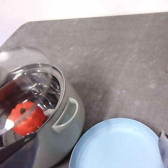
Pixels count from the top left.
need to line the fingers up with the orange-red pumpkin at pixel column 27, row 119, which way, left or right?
That's left.
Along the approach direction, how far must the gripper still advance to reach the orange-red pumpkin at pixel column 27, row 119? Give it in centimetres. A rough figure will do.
That'd be 26 centimetres.
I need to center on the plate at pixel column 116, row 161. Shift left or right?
From what I can see, right.
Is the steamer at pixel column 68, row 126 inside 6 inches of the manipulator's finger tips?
no
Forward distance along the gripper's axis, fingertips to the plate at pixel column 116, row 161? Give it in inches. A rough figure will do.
Still 8 inches.
